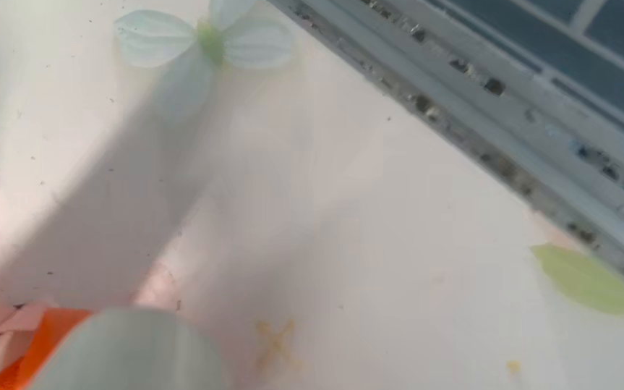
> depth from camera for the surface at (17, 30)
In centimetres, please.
29.9 cm
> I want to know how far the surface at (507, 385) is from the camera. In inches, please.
8.9 in
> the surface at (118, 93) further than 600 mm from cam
No
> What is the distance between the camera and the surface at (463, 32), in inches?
11.2 in
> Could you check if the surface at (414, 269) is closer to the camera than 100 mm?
No
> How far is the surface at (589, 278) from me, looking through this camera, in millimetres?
231 mm
